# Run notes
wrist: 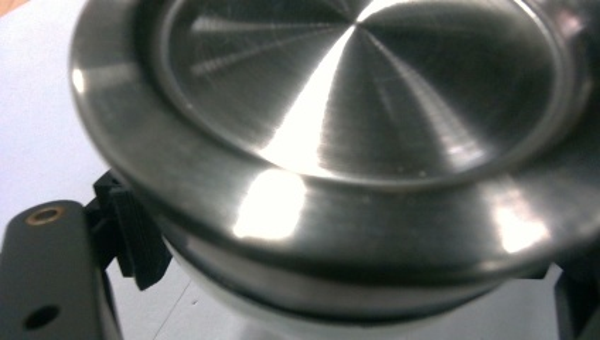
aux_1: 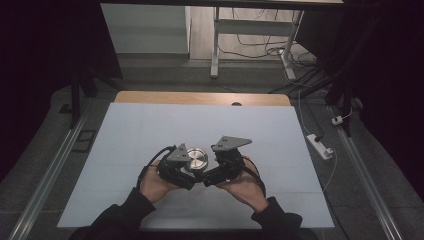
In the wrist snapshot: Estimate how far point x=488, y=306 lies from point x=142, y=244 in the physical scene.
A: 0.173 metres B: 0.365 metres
A
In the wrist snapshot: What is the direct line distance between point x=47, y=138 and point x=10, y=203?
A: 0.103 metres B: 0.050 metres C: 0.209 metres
B
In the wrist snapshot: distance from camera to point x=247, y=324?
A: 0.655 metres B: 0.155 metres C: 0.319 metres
B
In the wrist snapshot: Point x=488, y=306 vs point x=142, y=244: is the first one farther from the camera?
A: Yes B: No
A
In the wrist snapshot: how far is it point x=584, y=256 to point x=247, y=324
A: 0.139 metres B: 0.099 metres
A
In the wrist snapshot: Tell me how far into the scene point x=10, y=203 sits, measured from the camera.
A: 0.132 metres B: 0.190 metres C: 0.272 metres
B
